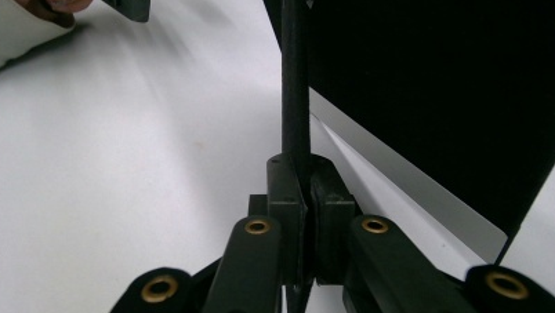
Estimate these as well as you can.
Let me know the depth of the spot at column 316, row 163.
4.0 inches

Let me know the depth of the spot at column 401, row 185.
6.6 inches

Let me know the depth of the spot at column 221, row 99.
9.2 inches

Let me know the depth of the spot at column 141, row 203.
7.6 inches

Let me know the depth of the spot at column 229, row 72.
9.9 inches

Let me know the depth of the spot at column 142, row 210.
7.5 inches

